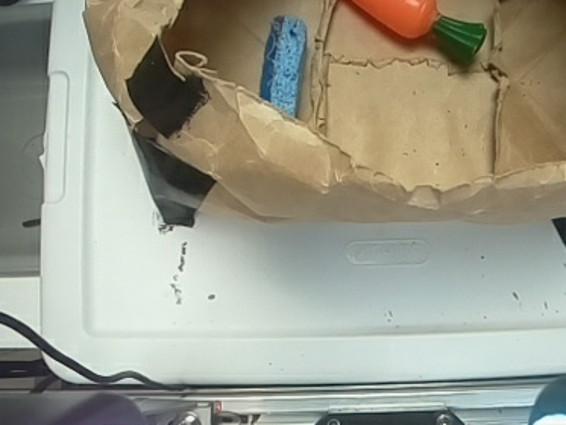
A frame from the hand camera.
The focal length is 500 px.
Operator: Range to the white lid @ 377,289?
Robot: 289 millimetres
